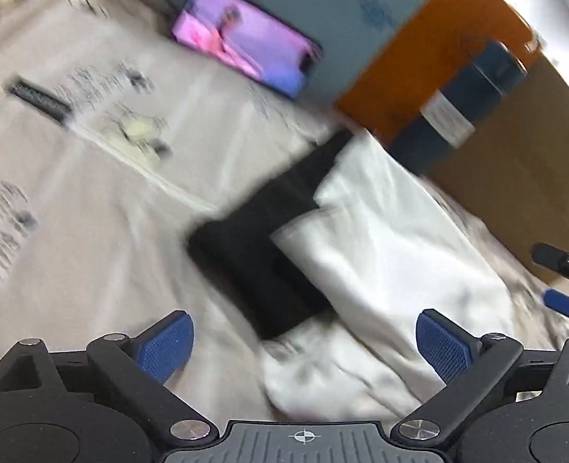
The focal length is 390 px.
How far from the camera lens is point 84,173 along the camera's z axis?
172mm

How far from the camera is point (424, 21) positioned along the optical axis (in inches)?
17.41

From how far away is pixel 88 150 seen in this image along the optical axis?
0.595 ft

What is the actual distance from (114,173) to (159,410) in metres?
0.146

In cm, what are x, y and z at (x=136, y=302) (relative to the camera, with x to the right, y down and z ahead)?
(-6.2, 3.0, 15.2)

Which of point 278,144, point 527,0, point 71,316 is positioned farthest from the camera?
point 527,0

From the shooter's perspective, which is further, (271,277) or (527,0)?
(527,0)

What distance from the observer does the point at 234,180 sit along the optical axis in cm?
24.2

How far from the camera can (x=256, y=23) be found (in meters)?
0.367

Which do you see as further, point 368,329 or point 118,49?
point 118,49

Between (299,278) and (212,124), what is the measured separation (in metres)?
0.137

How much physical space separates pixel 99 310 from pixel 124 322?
0.037 ft

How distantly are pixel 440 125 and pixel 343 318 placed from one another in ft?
1.174

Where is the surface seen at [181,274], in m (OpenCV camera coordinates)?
(-0.047, 0.020, 0.174)

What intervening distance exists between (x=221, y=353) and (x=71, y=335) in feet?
0.213

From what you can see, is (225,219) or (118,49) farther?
(118,49)

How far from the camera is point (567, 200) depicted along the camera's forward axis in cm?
57.2

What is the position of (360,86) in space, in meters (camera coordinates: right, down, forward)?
(0.104, -0.202, 0.511)

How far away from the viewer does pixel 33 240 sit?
0.451 ft

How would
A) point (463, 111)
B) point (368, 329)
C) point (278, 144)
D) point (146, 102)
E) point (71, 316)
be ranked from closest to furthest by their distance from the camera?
1. point (71, 316)
2. point (368, 329)
3. point (146, 102)
4. point (278, 144)
5. point (463, 111)

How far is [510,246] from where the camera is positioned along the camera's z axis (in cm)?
65.3

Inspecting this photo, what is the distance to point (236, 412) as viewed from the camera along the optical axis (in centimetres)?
14.8

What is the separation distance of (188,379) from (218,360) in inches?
0.71
